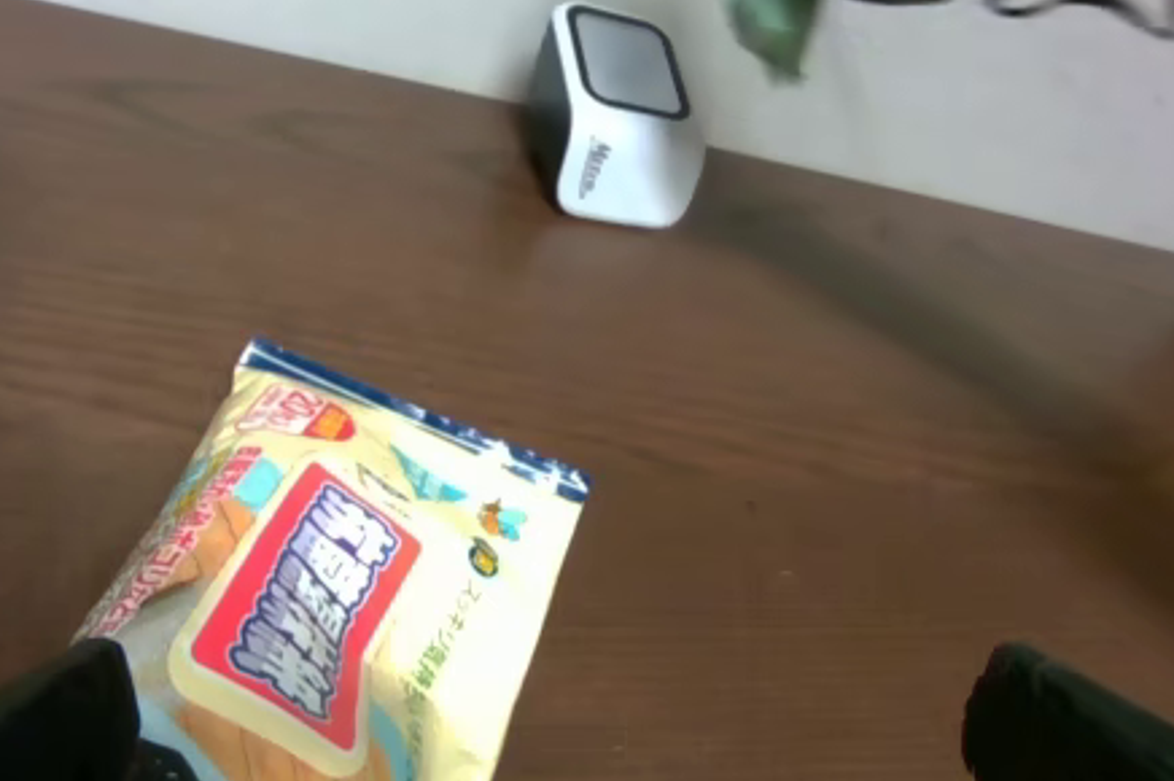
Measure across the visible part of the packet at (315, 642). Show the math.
Actual size ≈ 11.4 cm
Opposite edges: (116, 576), (512, 707)
Size in pixels = sqrt((512 - 116)^2 + (707 - 576)^2) = 417 px
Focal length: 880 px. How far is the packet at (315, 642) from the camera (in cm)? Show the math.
Depth = focal length * actual size / size in pixels = 880 * 11.4 / 417 = 24.1 cm
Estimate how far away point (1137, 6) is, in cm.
68.0
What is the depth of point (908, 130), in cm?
70.9
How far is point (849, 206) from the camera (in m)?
0.68
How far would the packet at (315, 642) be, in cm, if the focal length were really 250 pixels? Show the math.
Depth = focal length * actual size / size in pixels = 250 * 11.4 / 417 = 6.8 cm
